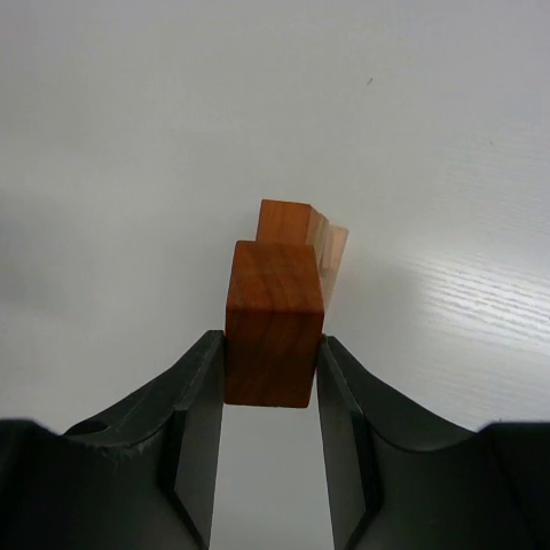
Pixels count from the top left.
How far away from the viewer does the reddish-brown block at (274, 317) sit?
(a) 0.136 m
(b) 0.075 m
(a) 0.136 m
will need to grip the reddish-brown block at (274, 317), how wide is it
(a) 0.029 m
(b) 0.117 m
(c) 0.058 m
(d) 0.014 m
(a) 0.029 m
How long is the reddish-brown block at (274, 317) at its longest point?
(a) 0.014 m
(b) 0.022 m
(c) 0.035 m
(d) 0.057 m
(d) 0.057 m
